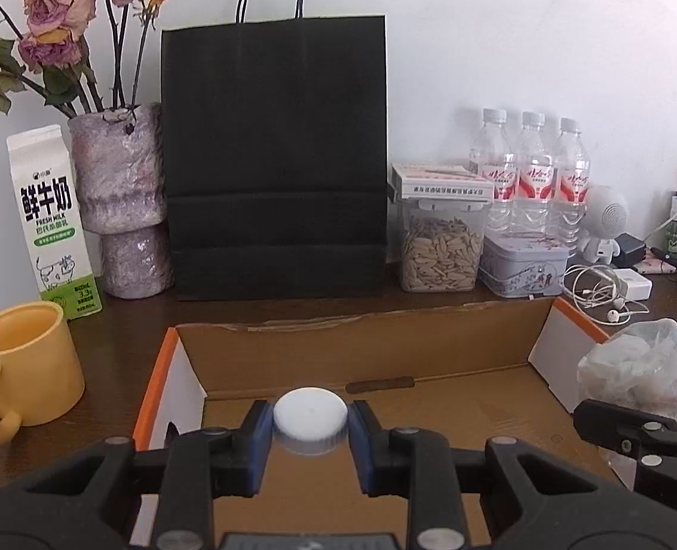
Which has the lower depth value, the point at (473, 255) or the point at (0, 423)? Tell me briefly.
The point at (0, 423), by the look of it.
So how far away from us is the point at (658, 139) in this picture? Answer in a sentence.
It's about 594mm away.
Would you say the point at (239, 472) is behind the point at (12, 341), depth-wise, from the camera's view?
no
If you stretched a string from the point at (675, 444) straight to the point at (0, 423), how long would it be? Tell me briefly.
400mm
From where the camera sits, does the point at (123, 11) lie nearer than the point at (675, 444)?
no
